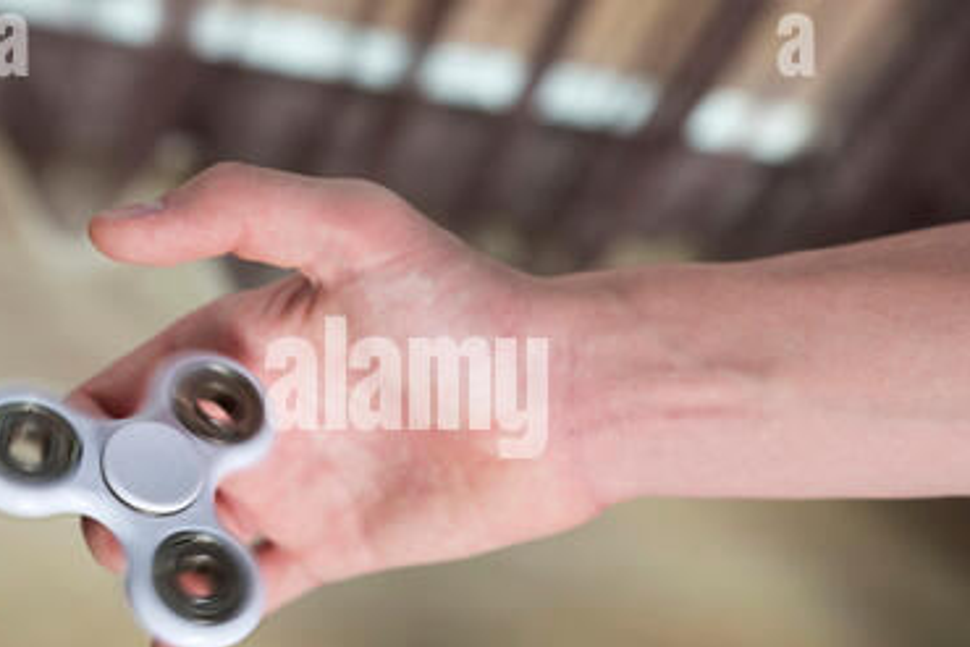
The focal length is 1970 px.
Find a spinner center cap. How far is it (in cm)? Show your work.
Position in the image: (153, 467)
Endpoints: (108, 441), (197, 493)
Apparent size = sqrt((197 - 108)^2 + (493 - 441)^2) = 103 px
Real size: about 2.2 cm
Depth = focal length * real size / apparent size = 1970 * 2.2 / 103 = 42.1 cm
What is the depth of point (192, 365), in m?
0.44
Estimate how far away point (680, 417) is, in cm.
44.9
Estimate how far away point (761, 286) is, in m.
0.45
